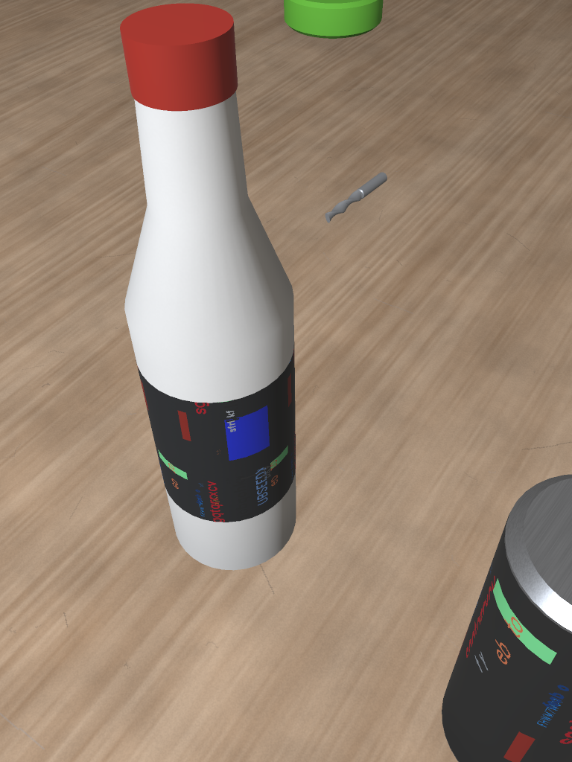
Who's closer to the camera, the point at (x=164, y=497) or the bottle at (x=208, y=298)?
The bottle at (x=208, y=298)
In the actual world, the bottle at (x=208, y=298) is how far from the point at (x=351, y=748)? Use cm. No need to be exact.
Roughly 18 centimeters
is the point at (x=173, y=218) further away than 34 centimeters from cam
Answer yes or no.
No
